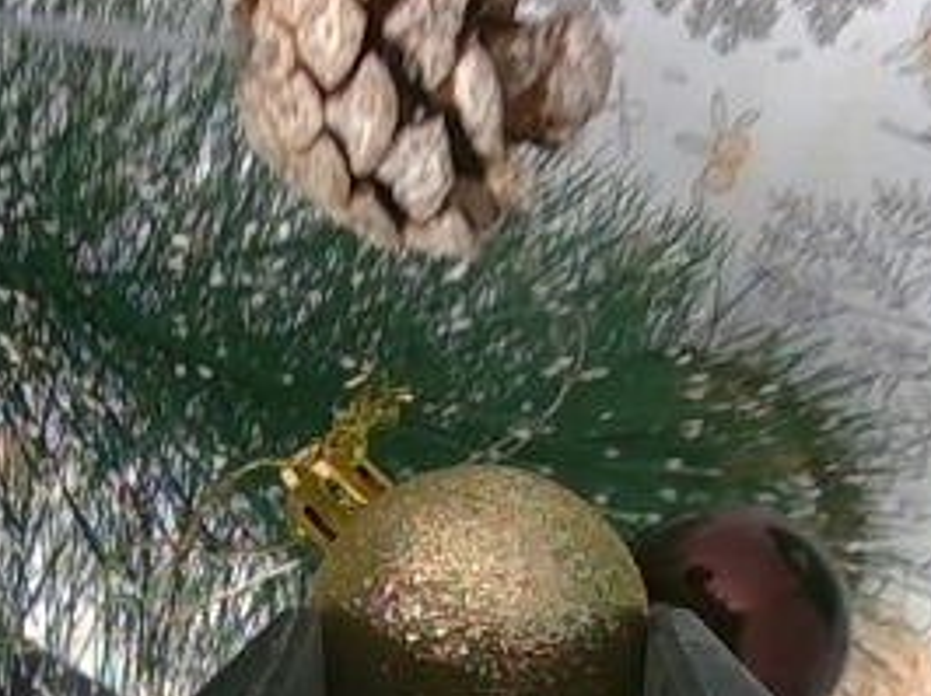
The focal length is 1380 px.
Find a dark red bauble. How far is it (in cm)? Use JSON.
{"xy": [754, 578], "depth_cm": 19.8}
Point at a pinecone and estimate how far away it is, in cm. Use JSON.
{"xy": [397, 82], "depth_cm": 13.9}
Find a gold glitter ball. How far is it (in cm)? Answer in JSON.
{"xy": [484, 606], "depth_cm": 14.2}
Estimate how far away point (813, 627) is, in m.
0.200
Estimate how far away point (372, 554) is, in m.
0.147
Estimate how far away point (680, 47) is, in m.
0.379
